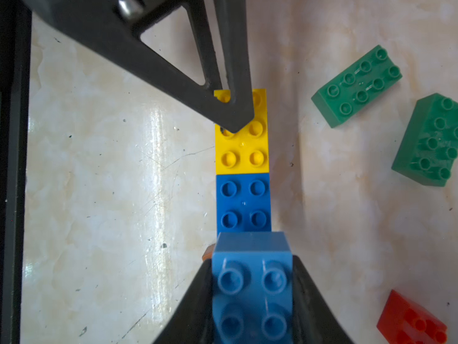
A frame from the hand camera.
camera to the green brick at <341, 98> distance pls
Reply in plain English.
The green brick at <341, 98> is at a depth of 16.8 centimeters.
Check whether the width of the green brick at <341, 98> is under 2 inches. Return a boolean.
True
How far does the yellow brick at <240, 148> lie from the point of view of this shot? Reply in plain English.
The yellow brick at <240, 148> sits 12.2 centimeters from the camera.
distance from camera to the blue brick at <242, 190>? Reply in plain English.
The z-distance from the camera to the blue brick at <242, 190> is 12.1 centimeters.
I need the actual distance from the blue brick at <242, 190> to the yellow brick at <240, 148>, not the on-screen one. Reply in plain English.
The estimated distance from the yellow brick at <240, 148> to the blue brick at <242, 190> is 2.3 centimeters.
